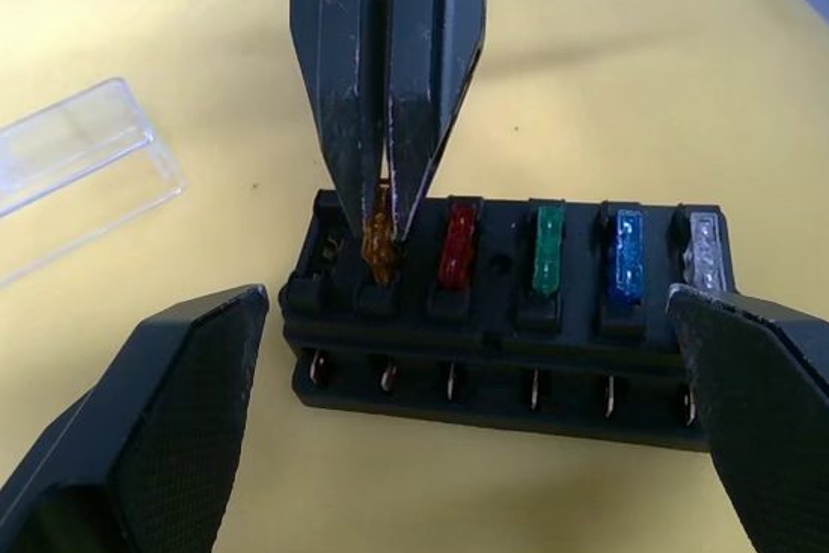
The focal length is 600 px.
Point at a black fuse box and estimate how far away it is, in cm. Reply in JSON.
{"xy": [576, 362], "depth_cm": 11.7}
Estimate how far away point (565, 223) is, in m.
0.129
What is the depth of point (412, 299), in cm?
12.3
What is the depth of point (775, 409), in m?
0.072
